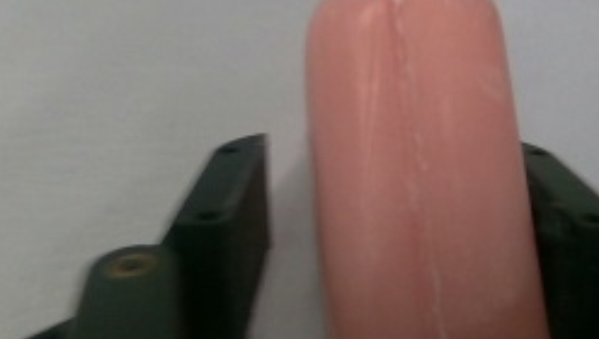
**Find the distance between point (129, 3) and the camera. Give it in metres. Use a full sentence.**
Point (129, 3) is at a depth of 0.133 metres.

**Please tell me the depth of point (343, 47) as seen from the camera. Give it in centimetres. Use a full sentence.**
Along the camera's viewing axis, point (343, 47) is 7.4 centimetres out.

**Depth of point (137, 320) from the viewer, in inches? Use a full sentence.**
The camera sees point (137, 320) at a depth of 2.5 inches.

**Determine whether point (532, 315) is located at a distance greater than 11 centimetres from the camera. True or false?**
false

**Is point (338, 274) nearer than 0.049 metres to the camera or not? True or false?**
false

